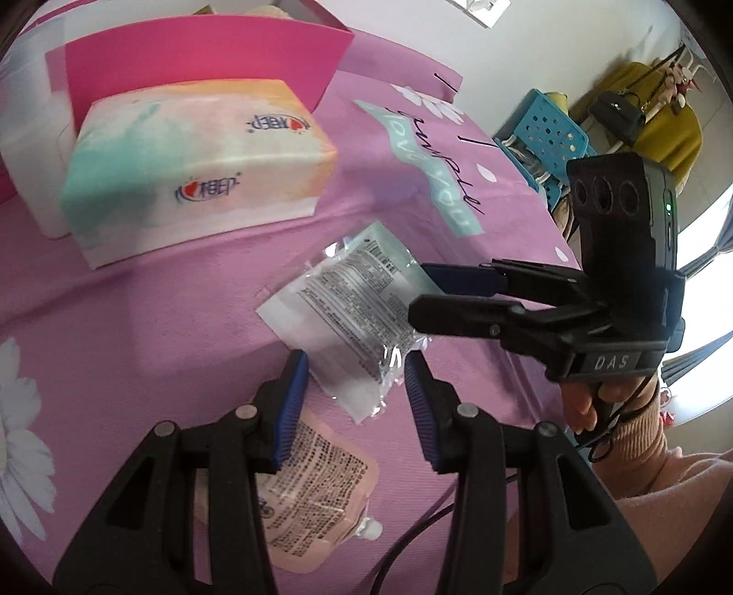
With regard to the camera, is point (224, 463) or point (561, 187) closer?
point (224, 463)

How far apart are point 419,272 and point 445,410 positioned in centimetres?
9.9

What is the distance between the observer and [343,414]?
12.2 cm

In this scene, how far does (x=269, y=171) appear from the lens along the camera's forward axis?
0.355ft

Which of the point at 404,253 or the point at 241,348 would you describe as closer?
the point at 241,348

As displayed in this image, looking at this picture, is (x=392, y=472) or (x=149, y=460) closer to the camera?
(x=149, y=460)

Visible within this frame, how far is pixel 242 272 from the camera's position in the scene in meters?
0.131

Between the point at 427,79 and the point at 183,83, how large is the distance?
1.478 ft

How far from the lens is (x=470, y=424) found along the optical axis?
67 mm

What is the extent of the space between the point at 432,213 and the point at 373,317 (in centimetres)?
12.0

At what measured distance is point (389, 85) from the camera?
1.063 feet

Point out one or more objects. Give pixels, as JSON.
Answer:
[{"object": "clear packet", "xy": [348, 320]}]

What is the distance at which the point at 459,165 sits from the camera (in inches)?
10.93

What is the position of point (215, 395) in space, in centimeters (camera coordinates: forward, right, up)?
(10.2, -5.9, -4.5)

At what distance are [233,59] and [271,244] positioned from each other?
4.53 inches

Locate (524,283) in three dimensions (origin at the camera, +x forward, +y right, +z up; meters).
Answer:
(0.158, 0.108, 0.003)

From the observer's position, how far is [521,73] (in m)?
0.448

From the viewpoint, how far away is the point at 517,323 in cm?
10.1
